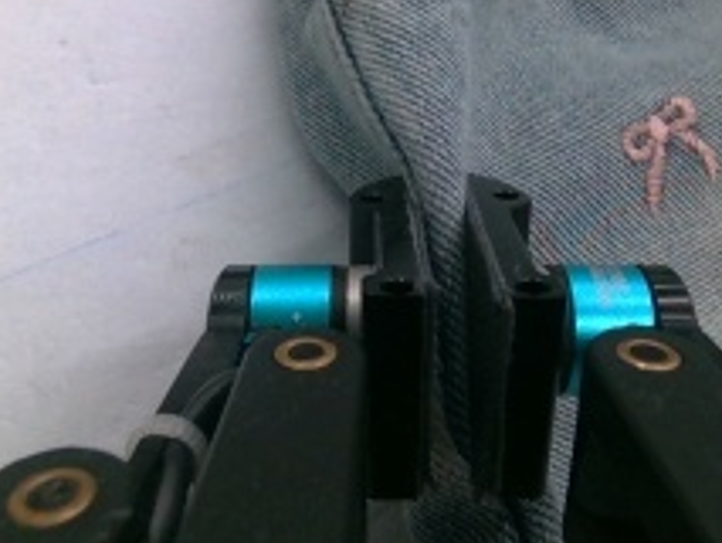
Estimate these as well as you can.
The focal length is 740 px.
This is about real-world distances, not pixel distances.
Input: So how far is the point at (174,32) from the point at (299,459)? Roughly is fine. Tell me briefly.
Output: Estimated: 109 mm.
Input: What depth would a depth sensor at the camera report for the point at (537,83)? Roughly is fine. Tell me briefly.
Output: Roughly 128 mm from the viewpoint.
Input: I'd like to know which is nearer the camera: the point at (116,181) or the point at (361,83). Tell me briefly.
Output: The point at (361,83).
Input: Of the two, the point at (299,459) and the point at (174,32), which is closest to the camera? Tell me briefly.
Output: Should be the point at (299,459).
